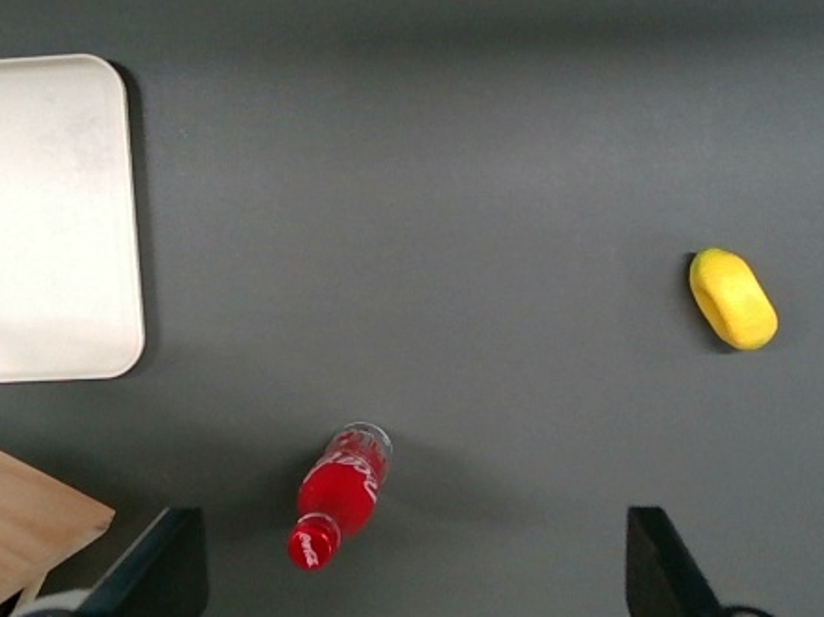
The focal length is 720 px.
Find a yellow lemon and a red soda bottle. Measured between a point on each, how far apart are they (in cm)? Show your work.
Yellow lemon: pixel (728, 292), depth ≈ 53.6 cm
Red soda bottle: pixel (339, 489), depth ≈ 47.7 cm
Gap in the image plane ≈ 31.0 cm
Depth gap = 53.6 - 47.7 = 5.9 cm
Total distance = sqrt(gap in the image plane^2 + depth gap^2) = sqrt(31.0^2 + 5.9^2) = 31.6 cm
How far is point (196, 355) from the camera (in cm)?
60.6
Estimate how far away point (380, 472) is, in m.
0.541
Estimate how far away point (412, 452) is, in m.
0.605
